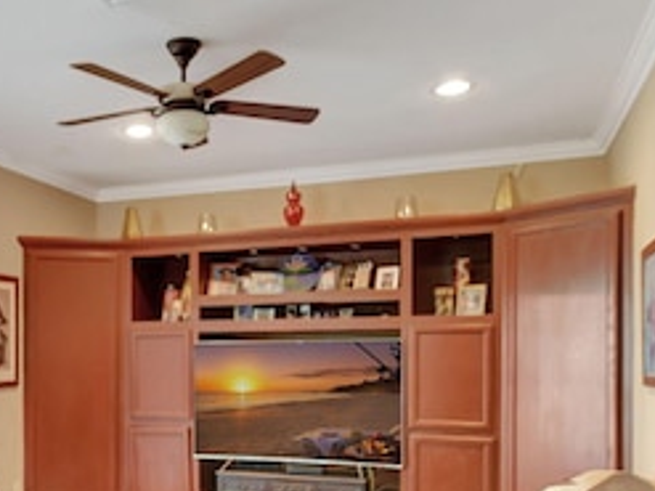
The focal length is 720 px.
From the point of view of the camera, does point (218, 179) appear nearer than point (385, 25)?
No

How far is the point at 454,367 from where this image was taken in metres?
5.22

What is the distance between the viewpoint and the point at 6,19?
120 inches

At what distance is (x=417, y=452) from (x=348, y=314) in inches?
44.1

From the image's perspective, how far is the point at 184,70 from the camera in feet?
11.1

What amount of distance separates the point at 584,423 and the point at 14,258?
4011 millimetres

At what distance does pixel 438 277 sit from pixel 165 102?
3.05 m

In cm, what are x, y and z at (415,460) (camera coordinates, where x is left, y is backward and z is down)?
(-56, -517, 151)

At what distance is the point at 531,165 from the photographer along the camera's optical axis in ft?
18.7

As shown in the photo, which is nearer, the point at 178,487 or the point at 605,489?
the point at 605,489

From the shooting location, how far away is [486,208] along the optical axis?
573cm

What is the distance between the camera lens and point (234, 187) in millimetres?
6138

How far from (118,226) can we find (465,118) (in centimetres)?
312

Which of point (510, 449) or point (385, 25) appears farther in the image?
point (510, 449)

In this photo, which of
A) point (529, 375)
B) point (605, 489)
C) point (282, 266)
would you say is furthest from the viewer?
point (282, 266)

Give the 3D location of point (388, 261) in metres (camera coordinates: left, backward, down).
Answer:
(-0.40, -5.71, 0.14)

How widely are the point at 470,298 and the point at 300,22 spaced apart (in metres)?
2.72

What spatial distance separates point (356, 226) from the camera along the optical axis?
17.9 feet

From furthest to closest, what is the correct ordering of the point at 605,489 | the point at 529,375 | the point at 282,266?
the point at 282,266 > the point at 529,375 > the point at 605,489

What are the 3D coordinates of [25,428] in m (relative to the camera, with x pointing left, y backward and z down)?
(2.32, -5.12, 1.41)

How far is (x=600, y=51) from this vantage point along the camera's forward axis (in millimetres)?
3970

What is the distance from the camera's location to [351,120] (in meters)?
4.80

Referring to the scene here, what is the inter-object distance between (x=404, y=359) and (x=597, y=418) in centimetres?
128
